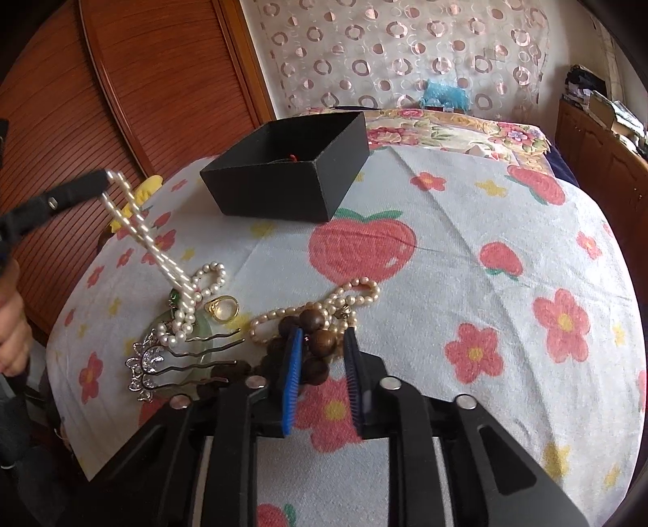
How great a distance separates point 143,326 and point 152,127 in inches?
35.73

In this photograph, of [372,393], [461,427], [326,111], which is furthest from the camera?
[326,111]

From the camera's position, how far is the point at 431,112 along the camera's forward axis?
100.2 cm

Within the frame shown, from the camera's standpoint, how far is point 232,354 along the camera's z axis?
143mm

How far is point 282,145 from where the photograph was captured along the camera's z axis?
11.00 inches

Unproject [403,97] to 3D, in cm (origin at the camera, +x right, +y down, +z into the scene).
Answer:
(63.2, -136.8, 152.2)

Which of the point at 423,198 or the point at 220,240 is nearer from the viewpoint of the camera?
the point at 423,198

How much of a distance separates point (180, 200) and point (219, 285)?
0.727ft

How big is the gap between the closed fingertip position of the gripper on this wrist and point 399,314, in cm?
4.6

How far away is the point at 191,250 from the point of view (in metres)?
0.222

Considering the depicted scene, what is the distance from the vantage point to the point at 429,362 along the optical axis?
116 mm

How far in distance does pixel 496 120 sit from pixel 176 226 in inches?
83.34

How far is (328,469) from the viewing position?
0.302 feet

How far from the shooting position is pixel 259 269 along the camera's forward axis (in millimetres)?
184

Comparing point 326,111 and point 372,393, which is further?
point 326,111

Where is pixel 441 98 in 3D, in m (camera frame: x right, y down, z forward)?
(0.871, -1.284, 1.344)

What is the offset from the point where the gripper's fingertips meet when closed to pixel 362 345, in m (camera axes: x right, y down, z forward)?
(0.020, 0.003, 0.002)

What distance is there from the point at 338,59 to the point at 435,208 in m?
2.040

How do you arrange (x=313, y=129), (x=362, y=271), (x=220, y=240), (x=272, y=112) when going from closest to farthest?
1. (x=362, y=271)
2. (x=220, y=240)
3. (x=313, y=129)
4. (x=272, y=112)

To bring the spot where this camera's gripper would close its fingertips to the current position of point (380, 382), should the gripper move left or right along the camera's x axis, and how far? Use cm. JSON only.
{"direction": "right", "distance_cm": 1.7}

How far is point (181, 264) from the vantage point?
212 millimetres

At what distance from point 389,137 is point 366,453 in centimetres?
108.9

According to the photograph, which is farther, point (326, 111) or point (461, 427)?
point (326, 111)

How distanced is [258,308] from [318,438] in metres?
0.091

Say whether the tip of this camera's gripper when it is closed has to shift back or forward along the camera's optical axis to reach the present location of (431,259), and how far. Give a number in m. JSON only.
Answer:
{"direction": "forward", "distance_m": 0.028}

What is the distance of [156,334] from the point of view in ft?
0.478

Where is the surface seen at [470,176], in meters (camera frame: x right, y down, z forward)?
(0.149, -0.097, 0.207)
